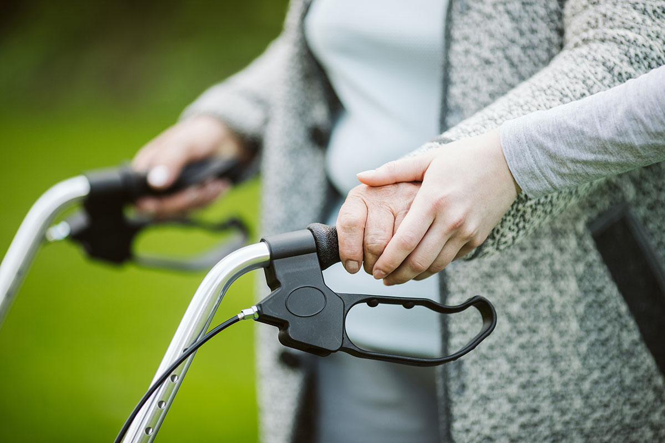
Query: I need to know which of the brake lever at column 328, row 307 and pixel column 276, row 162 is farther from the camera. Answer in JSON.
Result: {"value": "pixel column 276, row 162"}
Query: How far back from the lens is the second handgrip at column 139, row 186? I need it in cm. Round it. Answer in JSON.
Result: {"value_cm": 103}
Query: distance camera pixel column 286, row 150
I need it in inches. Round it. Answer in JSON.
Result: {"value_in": 40}
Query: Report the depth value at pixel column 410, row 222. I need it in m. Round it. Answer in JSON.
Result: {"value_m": 0.65}
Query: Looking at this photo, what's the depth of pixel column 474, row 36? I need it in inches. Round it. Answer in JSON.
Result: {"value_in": 31}
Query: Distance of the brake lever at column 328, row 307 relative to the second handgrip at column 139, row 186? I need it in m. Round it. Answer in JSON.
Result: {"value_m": 0.42}
